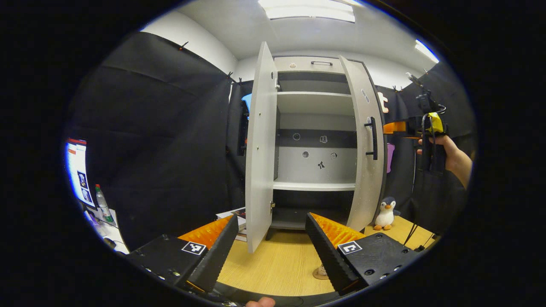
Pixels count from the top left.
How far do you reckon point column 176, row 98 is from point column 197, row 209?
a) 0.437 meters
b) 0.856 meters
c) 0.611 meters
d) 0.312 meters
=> b) 0.856 meters
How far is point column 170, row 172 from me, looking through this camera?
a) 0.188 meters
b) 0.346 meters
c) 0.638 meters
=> c) 0.638 meters
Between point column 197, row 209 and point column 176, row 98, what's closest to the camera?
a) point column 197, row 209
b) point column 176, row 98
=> b) point column 176, row 98
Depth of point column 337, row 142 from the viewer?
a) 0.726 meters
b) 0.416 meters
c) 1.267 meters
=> a) 0.726 meters
